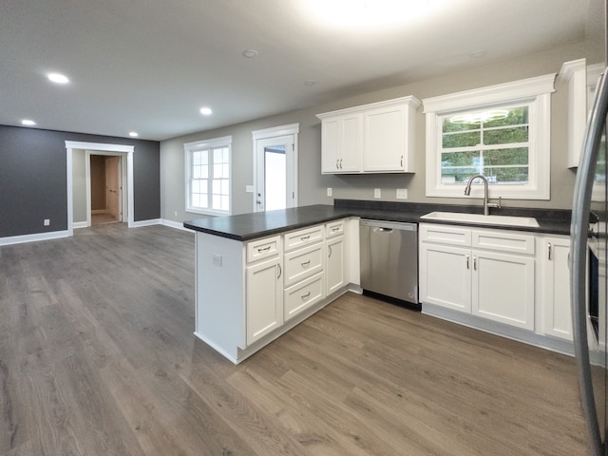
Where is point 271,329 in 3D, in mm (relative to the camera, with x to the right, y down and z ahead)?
(-246, 760, 2191)

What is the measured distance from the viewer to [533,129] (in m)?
2.66

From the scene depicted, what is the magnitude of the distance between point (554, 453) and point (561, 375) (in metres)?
0.75

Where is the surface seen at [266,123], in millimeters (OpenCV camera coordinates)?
(-641, -1778, 4988)

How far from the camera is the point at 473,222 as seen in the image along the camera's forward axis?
2.40 meters

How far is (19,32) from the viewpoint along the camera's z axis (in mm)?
2256

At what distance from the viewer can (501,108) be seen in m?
2.84

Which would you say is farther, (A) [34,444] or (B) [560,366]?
(B) [560,366]

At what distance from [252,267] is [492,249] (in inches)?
74.1

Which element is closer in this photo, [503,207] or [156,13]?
[156,13]

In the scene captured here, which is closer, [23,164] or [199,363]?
[199,363]

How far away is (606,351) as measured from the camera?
72 cm

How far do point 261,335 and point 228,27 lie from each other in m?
2.32

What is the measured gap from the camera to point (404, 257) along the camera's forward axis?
2.79m

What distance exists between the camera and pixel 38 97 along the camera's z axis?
384 cm

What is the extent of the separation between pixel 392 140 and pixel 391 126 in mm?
141

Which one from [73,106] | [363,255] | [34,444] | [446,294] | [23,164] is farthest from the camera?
[23,164]

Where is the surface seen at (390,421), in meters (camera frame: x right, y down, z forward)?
(0.45, 1.00, 1.51)

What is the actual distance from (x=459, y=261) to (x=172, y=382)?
234cm

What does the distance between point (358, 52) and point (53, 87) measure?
360cm

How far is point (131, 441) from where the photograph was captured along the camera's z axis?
1.37 m

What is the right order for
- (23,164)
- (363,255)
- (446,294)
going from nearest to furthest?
(446,294) → (363,255) → (23,164)

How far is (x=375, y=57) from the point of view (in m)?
2.71
